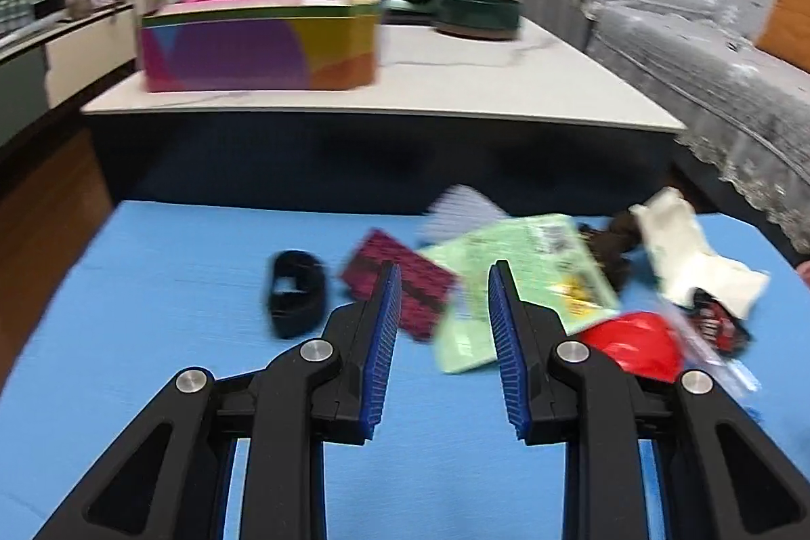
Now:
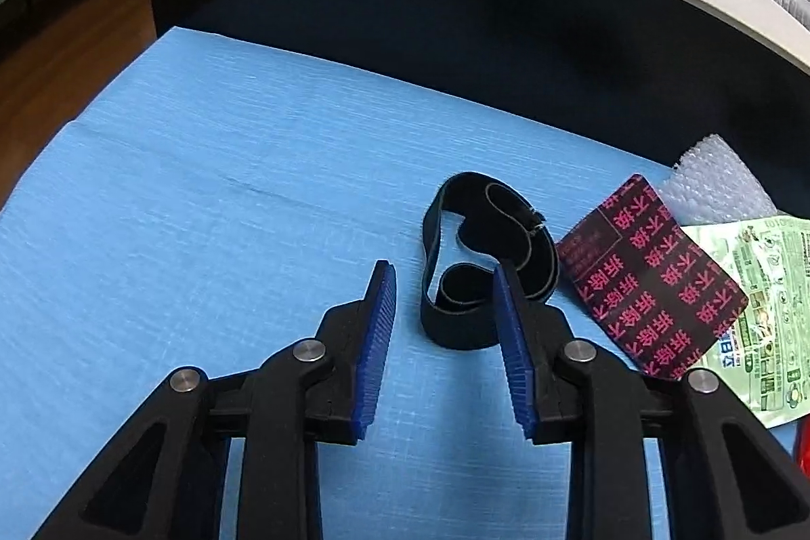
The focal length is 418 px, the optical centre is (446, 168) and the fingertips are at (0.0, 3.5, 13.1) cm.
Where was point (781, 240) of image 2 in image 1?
[503, 237]
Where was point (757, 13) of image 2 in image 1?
[495, 89]
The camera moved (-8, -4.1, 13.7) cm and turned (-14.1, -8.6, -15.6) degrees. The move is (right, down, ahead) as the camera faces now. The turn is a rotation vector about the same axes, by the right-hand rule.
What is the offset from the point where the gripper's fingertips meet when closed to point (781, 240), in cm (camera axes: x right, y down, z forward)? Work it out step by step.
Match in image 1: (503, 237)
Lens distortion: too large to triangulate
Depth by eye ≈ 14.9 cm
Right of the camera ≈ 15.9 cm
Down from the camera ≈ 3.5 cm
Offset = (right, down, depth) − fingertips = (15.9, 3.5, 14.9) − (0.0, 3.5, 13.1) = (15.9, 0.0, 1.8) cm
Would closing now pinch that exact spot? no
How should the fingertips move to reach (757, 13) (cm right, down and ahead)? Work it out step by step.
Match in image 1: (495, 89)
Lens distortion: too large to triangulate
Depth by eye ≈ 21.3 cm
Right of the camera ≈ 21.4 cm
Down from the camera ≈ -10.6 cm
Offset = (right, down, depth) − fingertips = (21.4, -10.6, 21.3) − (0.0, 3.5, 13.1) = (21.4, -14.1, 8.2) cm
Would closing now pinch that exact spot? no
